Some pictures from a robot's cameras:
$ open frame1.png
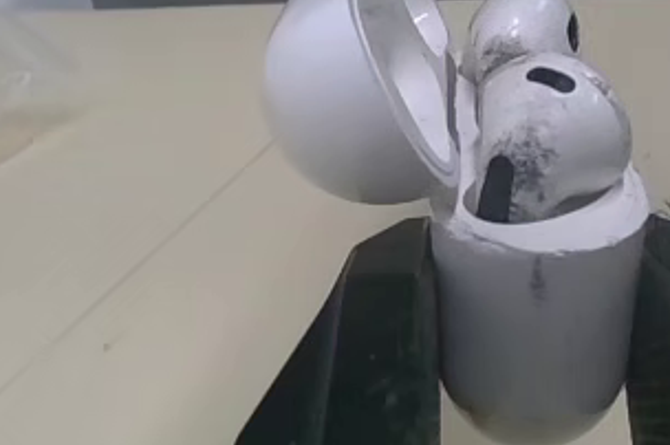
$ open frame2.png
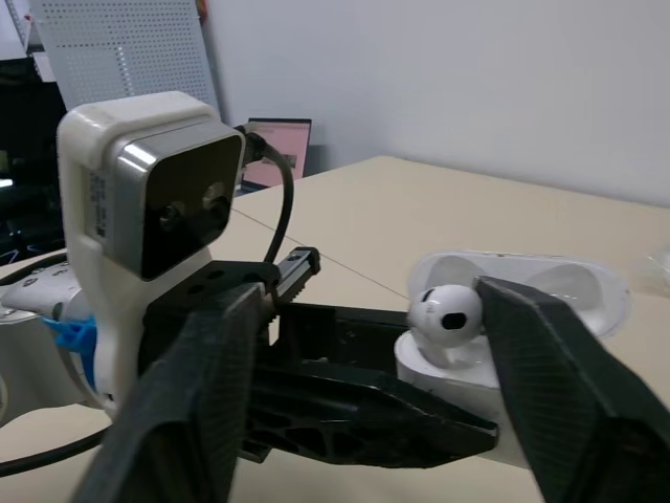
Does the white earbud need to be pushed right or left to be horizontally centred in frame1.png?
left
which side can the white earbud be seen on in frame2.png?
right
